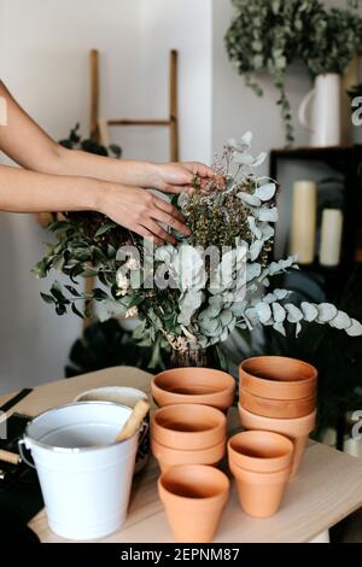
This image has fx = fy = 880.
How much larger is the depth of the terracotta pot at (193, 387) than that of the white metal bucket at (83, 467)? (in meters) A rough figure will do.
The depth of the terracotta pot at (193, 387) exceeds that of the white metal bucket at (83, 467) by 0.2 m.

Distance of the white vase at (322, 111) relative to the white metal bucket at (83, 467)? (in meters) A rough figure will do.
Measured in 3D, the distance from the white metal bucket at (83, 467) to the white vase at (322, 111) is 1.7 m.

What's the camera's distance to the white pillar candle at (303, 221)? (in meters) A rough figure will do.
Along the camera's viewing axis, the white pillar candle at (303, 221) is 2.6 m out.

